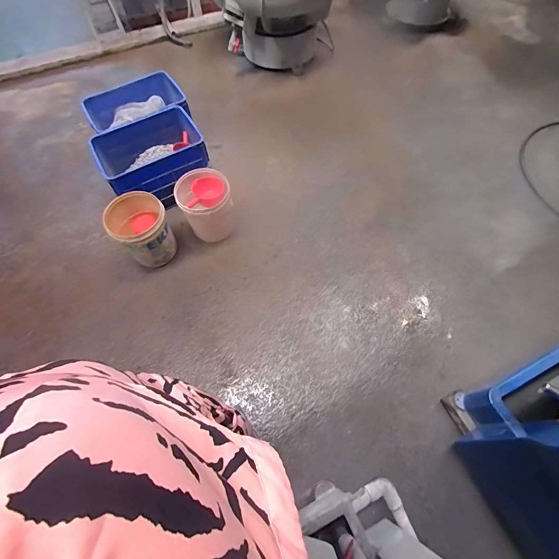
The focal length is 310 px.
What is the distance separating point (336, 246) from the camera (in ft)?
6.553

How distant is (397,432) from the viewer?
147.1 centimetres

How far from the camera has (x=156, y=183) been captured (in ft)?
6.237

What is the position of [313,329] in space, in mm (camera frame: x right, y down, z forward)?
(181, 272, 1682)

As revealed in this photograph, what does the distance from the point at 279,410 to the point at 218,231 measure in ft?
3.704

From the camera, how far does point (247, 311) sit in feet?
5.750

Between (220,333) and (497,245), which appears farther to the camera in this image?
(497,245)

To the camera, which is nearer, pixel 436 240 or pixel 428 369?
pixel 428 369

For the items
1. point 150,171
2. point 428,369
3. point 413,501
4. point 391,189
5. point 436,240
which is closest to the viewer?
point 413,501

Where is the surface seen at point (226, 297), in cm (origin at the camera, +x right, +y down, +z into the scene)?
(-30.5, 10.2, 179.5)

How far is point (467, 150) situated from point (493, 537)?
7.738ft

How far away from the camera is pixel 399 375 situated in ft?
5.228

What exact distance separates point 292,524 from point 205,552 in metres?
0.086

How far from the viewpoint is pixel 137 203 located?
177.9 cm

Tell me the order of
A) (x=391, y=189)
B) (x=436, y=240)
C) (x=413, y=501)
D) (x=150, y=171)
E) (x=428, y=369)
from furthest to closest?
(x=391, y=189) → (x=436, y=240) → (x=150, y=171) → (x=428, y=369) → (x=413, y=501)

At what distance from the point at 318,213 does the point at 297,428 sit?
1325 mm

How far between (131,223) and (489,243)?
86.79 inches

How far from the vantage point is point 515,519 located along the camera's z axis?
1120mm

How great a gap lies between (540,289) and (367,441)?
1.350 m

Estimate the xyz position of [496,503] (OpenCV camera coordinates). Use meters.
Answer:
(0.822, 0.848, 1.182)

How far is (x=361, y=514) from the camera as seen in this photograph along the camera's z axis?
129.2cm

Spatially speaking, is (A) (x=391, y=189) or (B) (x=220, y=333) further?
(A) (x=391, y=189)

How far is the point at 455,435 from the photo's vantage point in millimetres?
1436
